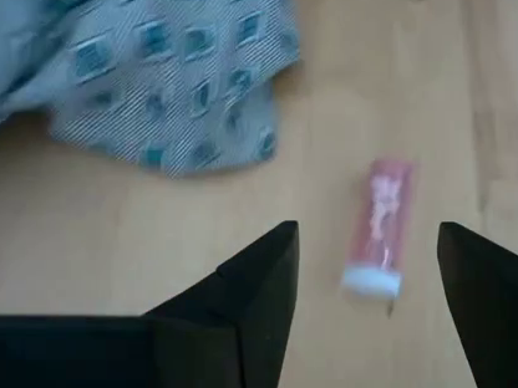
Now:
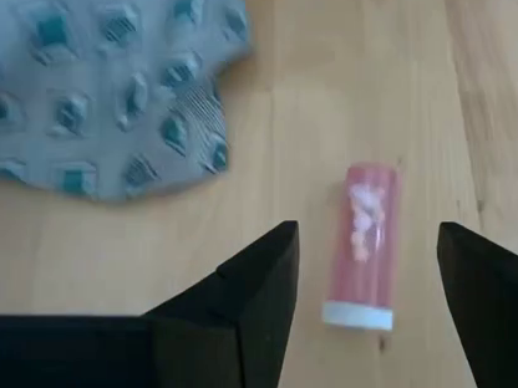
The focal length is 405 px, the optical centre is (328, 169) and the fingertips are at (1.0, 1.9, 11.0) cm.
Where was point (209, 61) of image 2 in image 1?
[266, 70]
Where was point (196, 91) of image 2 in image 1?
[254, 93]
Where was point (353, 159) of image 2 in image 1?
[376, 156]
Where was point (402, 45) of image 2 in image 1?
[426, 68]
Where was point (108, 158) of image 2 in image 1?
[182, 142]
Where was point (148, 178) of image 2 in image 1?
[211, 160]
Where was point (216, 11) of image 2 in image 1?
[274, 31]
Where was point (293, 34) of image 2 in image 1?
[334, 52]
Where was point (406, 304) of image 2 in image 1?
[412, 279]
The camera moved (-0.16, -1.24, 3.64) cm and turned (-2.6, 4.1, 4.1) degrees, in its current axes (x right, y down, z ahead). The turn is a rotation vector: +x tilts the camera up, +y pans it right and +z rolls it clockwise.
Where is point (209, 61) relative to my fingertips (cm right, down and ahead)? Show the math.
In image 1: (266, 70)
Lens distortion: small, but the point shifts too little to triangulate reliably
Depth: about 15.5 cm
Right of the camera = (x - centre x) * depth / focal length = (209 - 328) * 15.5 / 405 = -4.6 cm
Down from the camera = (y - centre y) * depth / focal length = (61 - 169) * 15.5 / 405 = -4.1 cm
Offset = (right, down, depth) - fingertips = (-4.6, -4.1, 15.5) - (1.0, 1.9, 11.0) = (-5.6, -6.0, 4.5) cm
Would closing now pinch that exact spot? no
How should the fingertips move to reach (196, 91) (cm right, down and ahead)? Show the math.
In image 1: (254, 93)
Lens distortion: small
With the camera's turn undone = (254, 93) rotated by (2.6, -4.1, -4.1) degrees = (217, 79)
Shift in x = 217 - 196 = 21 px
Pixels from centre = 217 - 328 = -111 px
Depth = (focal length * move right - pixels from centre * move ahead) / shift = (405 * (-0.16) - (-111) * 3.64) / 21 = (-64.8 - (-404.04)) / 21 = 339.24 / 21 = 16.2 cm
Right of the camera = (x - centre x) * depth / focal length = (196 - 328) * 16.2 / 405 = -5.3 cm
Down from the camera = (y - centre y) * depth / focal length = (91 - 169) * 16.2 / 405 = -3.1 cm
Offset = (right, down, depth) - fingertips = (-5.3, -3.1, 16.2) - (1.0, 1.9, 11.0) = (-6.3, -5.0, 5.2) cm
Would closing now pinch that exact spot? no
